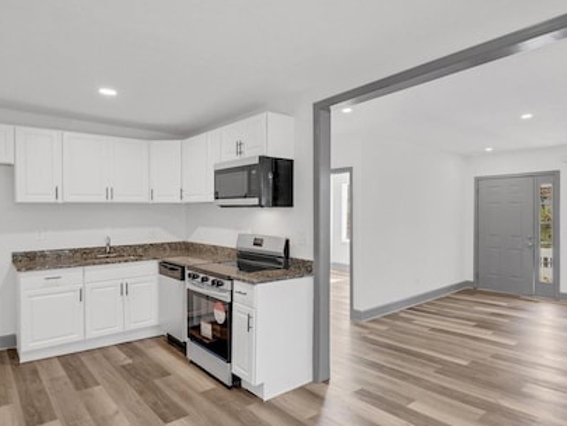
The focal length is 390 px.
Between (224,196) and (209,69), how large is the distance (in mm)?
1289

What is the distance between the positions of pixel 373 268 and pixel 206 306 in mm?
2659

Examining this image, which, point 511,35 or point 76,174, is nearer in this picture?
point 511,35

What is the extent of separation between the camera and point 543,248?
6.59m

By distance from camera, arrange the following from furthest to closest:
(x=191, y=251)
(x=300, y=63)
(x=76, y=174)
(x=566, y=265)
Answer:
(x=566, y=265) > (x=191, y=251) > (x=76, y=174) > (x=300, y=63)

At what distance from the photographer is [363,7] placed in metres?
2.12

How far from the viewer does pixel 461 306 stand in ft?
19.9

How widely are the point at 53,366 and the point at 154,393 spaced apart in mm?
1246

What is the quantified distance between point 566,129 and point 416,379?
12.8ft

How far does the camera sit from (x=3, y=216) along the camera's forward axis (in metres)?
4.09

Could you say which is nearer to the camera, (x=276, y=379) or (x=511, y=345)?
(x=276, y=379)

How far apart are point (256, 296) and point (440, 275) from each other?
4769mm

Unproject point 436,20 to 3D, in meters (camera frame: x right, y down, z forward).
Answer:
(0.89, -1.12, 2.25)

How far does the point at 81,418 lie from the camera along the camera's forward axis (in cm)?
275

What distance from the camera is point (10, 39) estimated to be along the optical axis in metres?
2.48

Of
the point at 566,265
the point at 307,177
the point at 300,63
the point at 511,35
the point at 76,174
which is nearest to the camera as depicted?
the point at 511,35

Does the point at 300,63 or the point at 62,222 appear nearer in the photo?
the point at 300,63

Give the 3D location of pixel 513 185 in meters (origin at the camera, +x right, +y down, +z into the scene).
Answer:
(4.06, -0.49, 6.88)

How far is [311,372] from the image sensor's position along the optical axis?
337cm

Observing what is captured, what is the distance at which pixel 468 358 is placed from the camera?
12.8 ft

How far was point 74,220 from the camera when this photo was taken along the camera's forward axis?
4564 millimetres

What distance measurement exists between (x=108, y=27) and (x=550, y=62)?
10.1 ft

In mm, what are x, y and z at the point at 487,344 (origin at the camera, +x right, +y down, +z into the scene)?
(2257, 1443, 4319)
